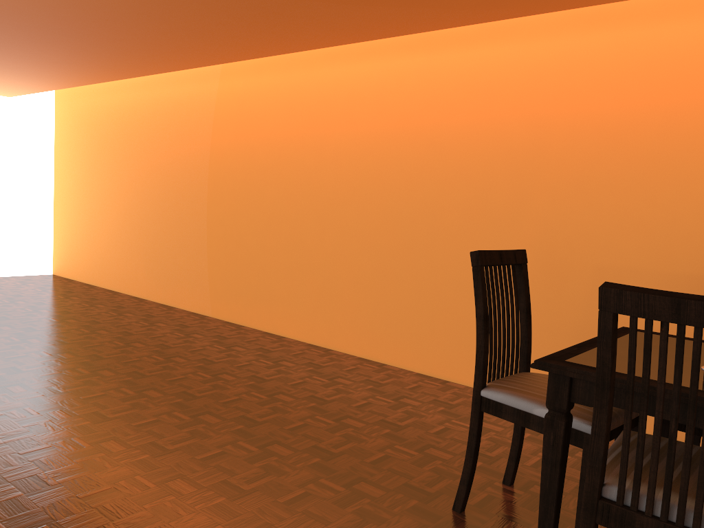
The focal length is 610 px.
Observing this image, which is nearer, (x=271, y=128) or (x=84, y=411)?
(x=84, y=411)

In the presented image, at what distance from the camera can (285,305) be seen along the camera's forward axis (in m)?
4.06

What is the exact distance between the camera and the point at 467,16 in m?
2.52

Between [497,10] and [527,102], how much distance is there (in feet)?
2.00

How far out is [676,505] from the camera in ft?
3.65

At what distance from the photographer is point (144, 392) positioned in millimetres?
2778

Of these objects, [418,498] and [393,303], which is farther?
[393,303]

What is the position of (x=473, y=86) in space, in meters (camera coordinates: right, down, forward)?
(0.62, -0.90, 3.11)

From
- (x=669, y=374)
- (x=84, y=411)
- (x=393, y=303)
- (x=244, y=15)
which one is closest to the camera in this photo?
(x=669, y=374)

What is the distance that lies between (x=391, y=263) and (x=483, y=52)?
4.01 ft

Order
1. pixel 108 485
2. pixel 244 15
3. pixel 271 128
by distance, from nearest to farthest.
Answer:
pixel 108 485
pixel 244 15
pixel 271 128

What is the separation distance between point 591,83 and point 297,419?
1.97 m

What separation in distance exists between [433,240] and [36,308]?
306 centimetres

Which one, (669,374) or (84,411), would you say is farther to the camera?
(84,411)

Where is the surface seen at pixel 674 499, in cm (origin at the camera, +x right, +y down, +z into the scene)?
(59, 43, 112)

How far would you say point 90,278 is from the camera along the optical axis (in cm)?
576

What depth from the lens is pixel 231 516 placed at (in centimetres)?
175

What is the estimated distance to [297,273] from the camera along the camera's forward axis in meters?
3.98

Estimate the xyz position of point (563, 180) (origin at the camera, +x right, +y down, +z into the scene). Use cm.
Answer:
(98, -39, 283)

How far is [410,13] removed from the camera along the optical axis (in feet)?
8.31

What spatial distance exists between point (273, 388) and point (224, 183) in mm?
1970

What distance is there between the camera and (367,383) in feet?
10.3

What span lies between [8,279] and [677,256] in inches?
222
